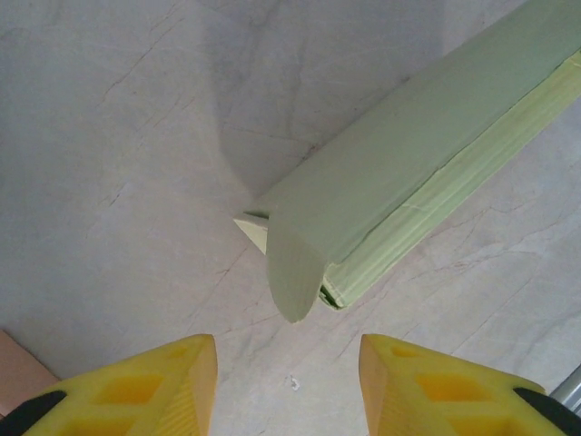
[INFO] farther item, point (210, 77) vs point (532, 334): point (532, 334)
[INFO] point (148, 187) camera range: 21.4 centimetres
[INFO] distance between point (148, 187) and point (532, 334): 30.8 centimetres
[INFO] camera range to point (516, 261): 27.3 centimetres
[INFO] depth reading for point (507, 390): 6.2 centimetres
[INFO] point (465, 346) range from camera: 26.9 centimetres
